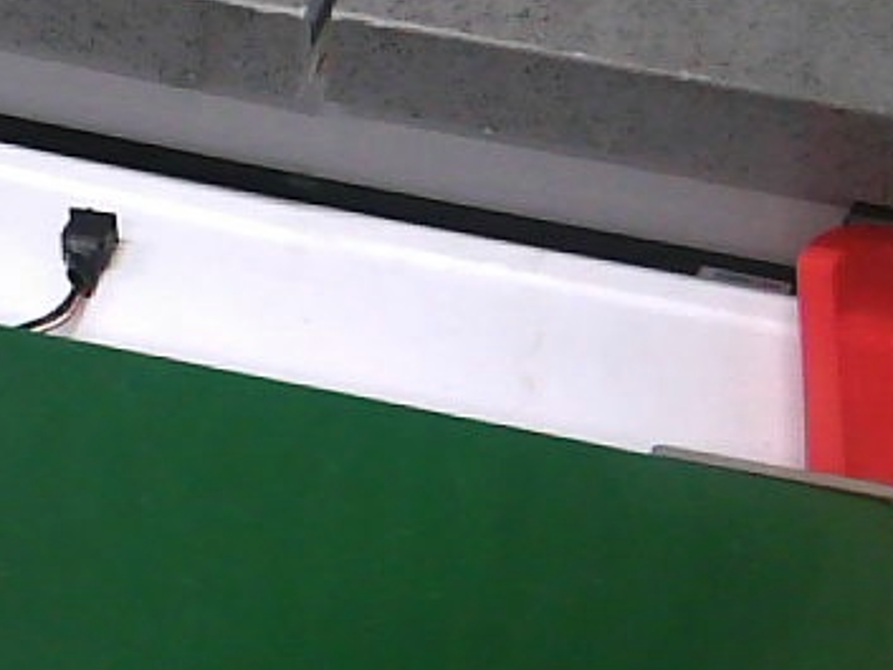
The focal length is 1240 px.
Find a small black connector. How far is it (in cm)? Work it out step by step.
Location: (92, 228)
Edges: (89, 211), (89, 294)
Size in pixels = 294 − 211 = 83 px
True size ≈ 3.5 cm
Depth = focal length × true size / size in pixels = 1240 × 3.5 / 83 = 52.3 cm
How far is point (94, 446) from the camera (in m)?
0.36
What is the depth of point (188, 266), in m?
0.51
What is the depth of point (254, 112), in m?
0.52
